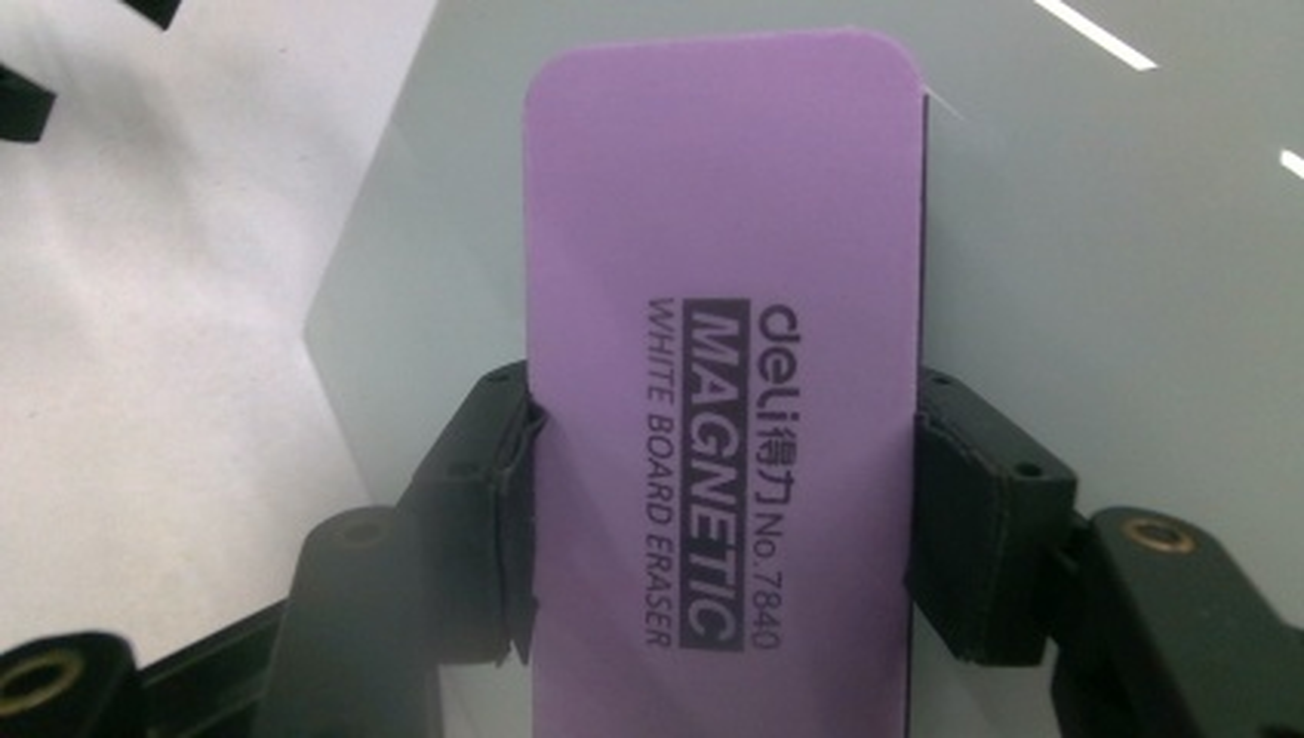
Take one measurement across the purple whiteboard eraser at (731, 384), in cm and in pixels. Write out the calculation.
Actual span ~ 4.8 cm
Edges: (530, 384), (914, 384)
Span in the image = 914 - 530 = 384 px
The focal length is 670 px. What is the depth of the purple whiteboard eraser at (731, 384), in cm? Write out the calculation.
Depth = focal length * actual span / span in the image = 670 * 4.8 / 384 = 8.4 cm
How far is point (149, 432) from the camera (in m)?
0.21
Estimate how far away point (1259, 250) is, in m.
0.09
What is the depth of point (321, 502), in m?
0.21
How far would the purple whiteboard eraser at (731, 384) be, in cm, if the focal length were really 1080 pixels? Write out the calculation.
Depth = focal length * actual span / span in the image = 1080 * 4.8 / 384 = 13.5 cm
